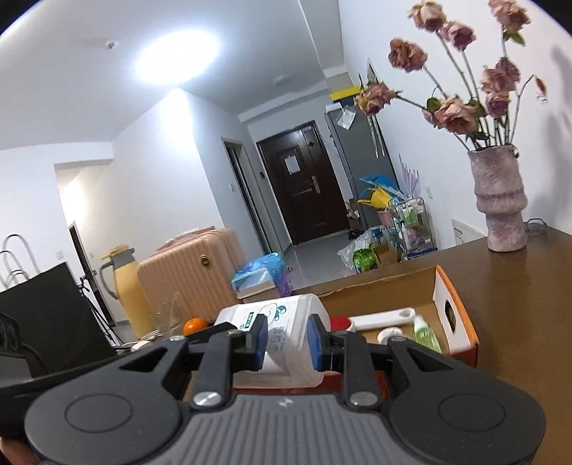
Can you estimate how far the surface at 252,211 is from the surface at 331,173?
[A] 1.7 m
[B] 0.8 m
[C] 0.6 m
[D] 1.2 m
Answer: [A]
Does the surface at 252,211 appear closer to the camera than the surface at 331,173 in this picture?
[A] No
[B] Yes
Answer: [B]
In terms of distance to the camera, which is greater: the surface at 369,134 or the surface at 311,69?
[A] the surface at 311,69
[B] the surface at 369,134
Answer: [A]
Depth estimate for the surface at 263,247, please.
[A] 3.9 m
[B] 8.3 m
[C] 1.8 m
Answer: [A]
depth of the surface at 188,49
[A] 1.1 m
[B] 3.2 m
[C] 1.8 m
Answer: [C]
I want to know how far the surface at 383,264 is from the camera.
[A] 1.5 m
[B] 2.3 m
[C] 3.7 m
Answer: [B]
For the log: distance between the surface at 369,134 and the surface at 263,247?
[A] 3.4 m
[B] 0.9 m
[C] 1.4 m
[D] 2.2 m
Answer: [D]
